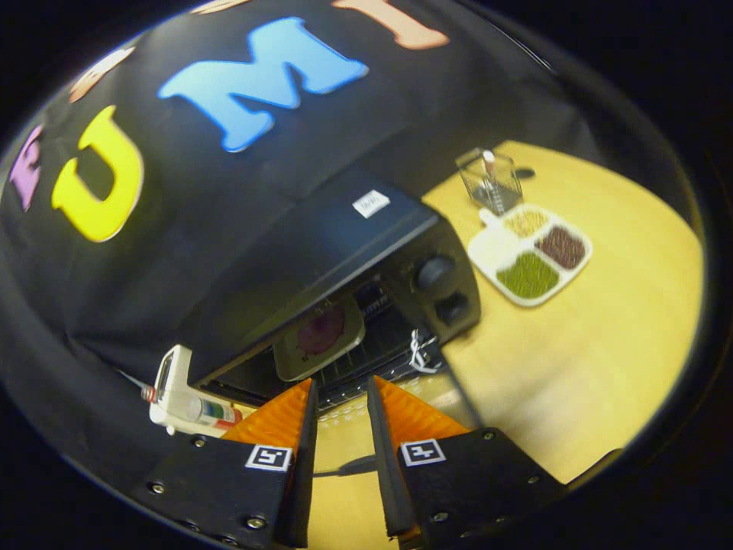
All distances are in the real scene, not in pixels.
The spot at (x=411, y=429) and the spot at (x=534, y=258) are 32.5 cm apart.
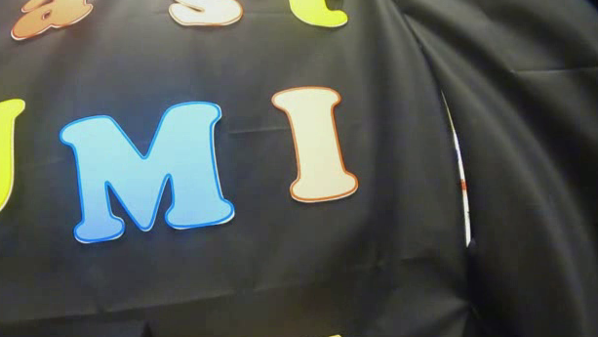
The spot at (x=178, y=246) and the spot at (x=429, y=238) are 64.4 cm apart.
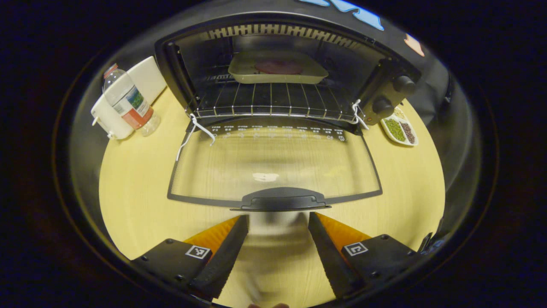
The spot at (x=298, y=125) and the spot at (x=234, y=256) are 21.5 cm apart.
